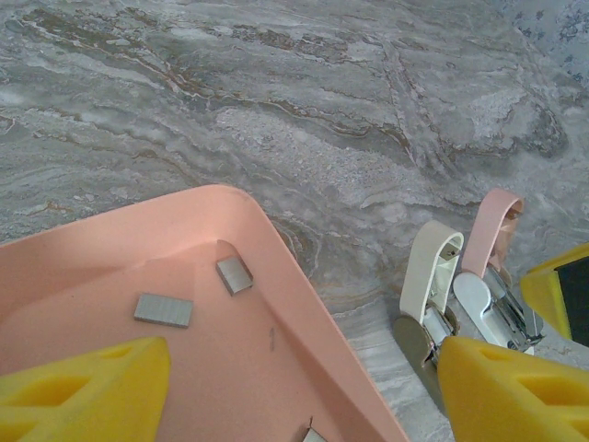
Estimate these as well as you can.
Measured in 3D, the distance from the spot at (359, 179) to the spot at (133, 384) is 23cm.
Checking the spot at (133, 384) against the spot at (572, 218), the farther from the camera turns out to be the spot at (572, 218).
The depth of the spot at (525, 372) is 7cm.
